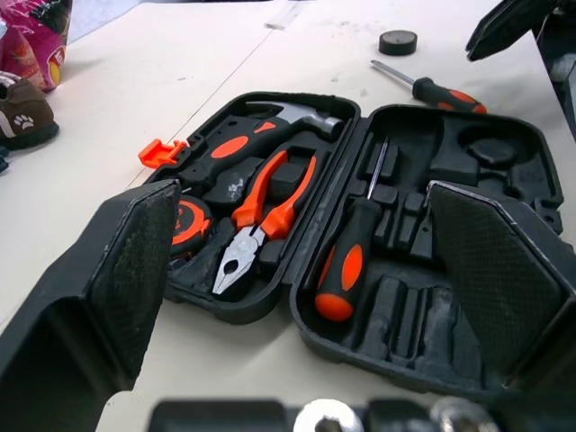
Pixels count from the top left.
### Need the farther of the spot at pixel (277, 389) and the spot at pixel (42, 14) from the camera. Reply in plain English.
My answer is the spot at pixel (42, 14).

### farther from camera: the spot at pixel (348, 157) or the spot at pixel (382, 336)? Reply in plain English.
Looks like the spot at pixel (348, 157).

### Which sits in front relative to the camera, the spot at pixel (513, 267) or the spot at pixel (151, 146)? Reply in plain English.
The spot at pixel (513, 267), by the look of it.

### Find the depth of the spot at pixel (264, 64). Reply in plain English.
0.503 m from the camera.

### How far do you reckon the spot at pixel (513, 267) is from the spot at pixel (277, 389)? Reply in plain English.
The distance is about 0.176 m.

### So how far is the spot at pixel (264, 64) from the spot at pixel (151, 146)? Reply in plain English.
Looks like 0.245 m.

